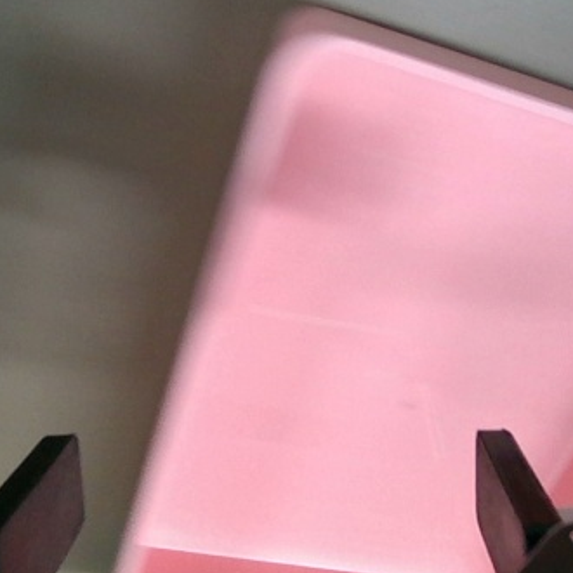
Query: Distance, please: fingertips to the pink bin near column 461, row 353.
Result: Roughly 0.183 m.
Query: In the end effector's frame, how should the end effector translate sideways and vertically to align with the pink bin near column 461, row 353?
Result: 0.080 m right / 0.036 m down.
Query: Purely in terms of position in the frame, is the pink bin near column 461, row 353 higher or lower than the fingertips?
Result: Higher.
